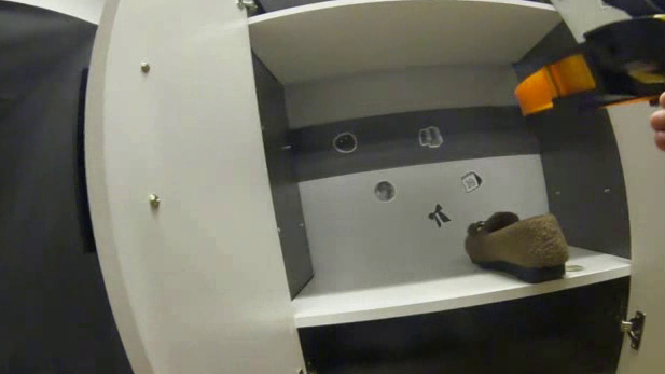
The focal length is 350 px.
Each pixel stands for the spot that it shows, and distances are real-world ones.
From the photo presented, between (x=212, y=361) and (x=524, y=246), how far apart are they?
0.36 m

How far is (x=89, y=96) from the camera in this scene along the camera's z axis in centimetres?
13.7

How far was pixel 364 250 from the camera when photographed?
61.4 cm

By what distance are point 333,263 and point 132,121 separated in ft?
1.67

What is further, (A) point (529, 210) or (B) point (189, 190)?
(A) point (529, 210)

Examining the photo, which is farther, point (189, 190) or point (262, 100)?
point (262, 100)

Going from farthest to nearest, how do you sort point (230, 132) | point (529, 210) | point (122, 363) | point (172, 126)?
point (529, 210) > point (122, 363) > point (230, 132) > point (172, 126)

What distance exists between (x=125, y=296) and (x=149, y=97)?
0.13 metres

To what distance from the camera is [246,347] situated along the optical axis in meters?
0.23

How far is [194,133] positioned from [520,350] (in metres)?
0.61

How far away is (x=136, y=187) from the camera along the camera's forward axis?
0.15 metres

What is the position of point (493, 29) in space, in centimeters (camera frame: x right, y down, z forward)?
(25.4, -31.6, 47.4)

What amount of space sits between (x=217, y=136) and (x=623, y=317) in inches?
21.58

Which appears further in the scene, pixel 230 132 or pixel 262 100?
pixel 262 100

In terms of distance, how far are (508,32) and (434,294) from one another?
49.9cm

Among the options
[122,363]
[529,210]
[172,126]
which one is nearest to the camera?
[172,126]

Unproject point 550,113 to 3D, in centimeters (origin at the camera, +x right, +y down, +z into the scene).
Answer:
(38.3, -17.7, 52.5)

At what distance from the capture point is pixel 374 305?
363mm

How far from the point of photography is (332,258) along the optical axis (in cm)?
61.6

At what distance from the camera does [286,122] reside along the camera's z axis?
63.4cm

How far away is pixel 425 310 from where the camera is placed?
1.115ft

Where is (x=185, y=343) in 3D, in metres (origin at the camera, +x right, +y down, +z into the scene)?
(-0.084, 0.094, 0.160)

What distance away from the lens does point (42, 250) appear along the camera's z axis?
0.53 metres
